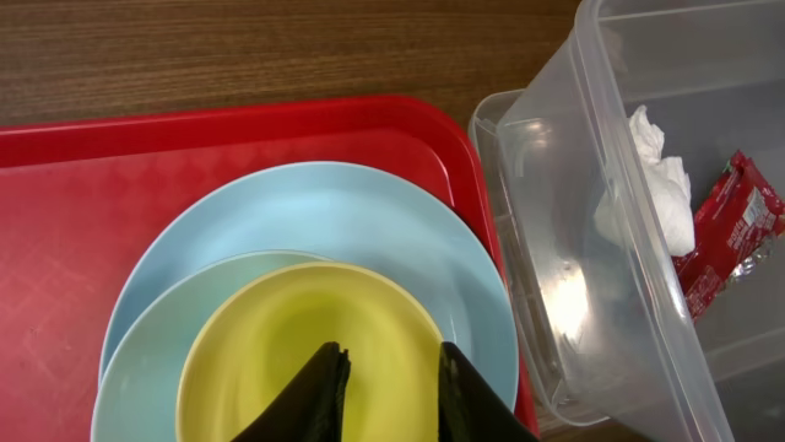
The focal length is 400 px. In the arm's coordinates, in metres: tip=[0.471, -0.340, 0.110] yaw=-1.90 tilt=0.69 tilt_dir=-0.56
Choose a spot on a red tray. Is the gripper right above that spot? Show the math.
Red tray: pixel (74, 246)
Going straight down, the gripper lands at: (351, 335)
Offset right in the picture: about -0.132 m
Offset up in the picture: about 0.040 m
Picture right, in the arm's axes = (cos(yaw), sin(yaw)) = (cos(-1.90), sin(-1.90)) = (-0.323, -0.946)
Picture up, in the arm's axes = (-sin(yaw), cos(yaw)) = (0.946, -0.323)
Move = offset right * picture right + offset up * picture up = -0.132 * (-0.323, -0.946) + 0.040 * (0.946, -0.323) = (0.080, 0.112) m
Goal = tip + move = (0.471, -0.340) + (0.080, 0.112) = (0.551, -0.228) m
Distance to move = sqrt(0.080^2 + 0.112^2) = 0.138 m
Lined up (within 0.02 m)? 0.138 >= 0.02, so no
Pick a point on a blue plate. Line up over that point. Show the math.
Blue plate: pixel (367, 210)
Going straight down, the gripper lands at: (351, 335)
Offset right in the picture: about 0.006 m
Offset up in the picture: about 0.063 m
Picture right, in the arm's axes = (cos(yaw), sin(yaw)) = (cos(-1.90), sin(-1.90)) = (-0.323, -0.946)
Picture up, in the arm's axes = (-sin(yaw), cos(yaw)) = (0.946, -0.323)
Move = offset right * picture right + offset up * picture up = 0.006 * (-0.323, -0.946) + 0.063 * (0.946, -0.323) = (0.058, -0.026) m
Goal = tip + move = (0.471, -0.340) + (0.058, -0.026) = (0.529, -0.366) m
Distance to move = sqrt(0.058^2 + (-0.026)^2) = 0.064 m
Lined up already (within 0.02 m)? 0.064 >= 0.02, so no
